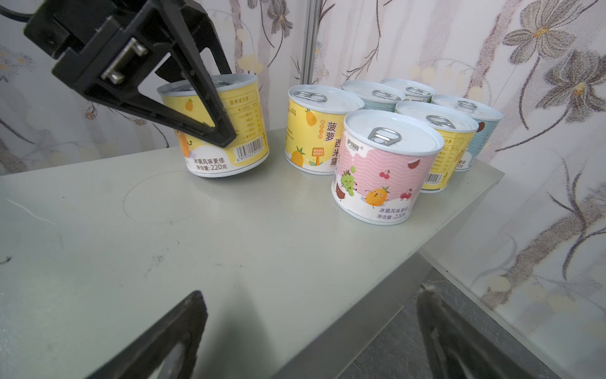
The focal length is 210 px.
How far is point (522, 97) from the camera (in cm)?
41.2
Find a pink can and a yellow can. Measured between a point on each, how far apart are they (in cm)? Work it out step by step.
Pink can: pixel (383, 164), depth: about 14.5 cm
Yellow can: pixel (242, 108), depth: about 16.2 cm
Gap across the image: about 10.9 cm
Depth gap = 16.2 - 14.5 = 1.7 cm
Distance = sqrt(gap across the image^2 + depth gap^2) = sqrt(10.9^2 + 1.7^2) = 11.0 cm
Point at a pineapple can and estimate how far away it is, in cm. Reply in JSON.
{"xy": [311, 131], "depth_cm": 19.5}
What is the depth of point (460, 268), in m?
0.57
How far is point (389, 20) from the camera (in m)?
0.57
